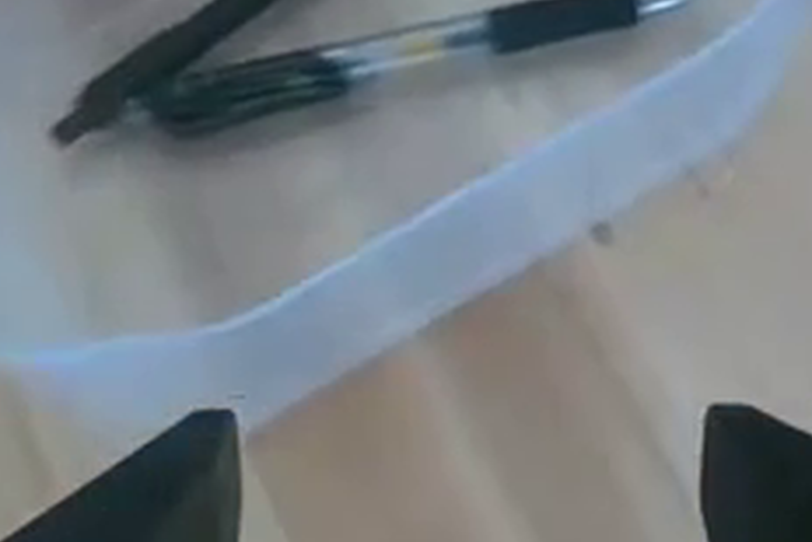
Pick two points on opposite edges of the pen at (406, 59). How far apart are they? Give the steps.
Actual size ≈ 13.6 cm
Endpoints: (145, 115), (686, 1)
Size in pixels = √((686 − 145)² + (115 − 1)²) = 553 px
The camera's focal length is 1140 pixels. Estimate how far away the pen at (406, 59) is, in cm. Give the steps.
Depth = focal length × actual size ÷ size in pixels = 1140 × 13.6 ÷ 553 = 28.0 cm
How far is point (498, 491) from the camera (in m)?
0.238
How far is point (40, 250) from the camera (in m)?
0.277
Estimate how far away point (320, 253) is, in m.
0.268
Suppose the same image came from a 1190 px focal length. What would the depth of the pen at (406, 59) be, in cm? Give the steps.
Depth = focal length × actual size ÷ size in pixels = 1190 × 13.6 ÷ 553 = 29.3 cm
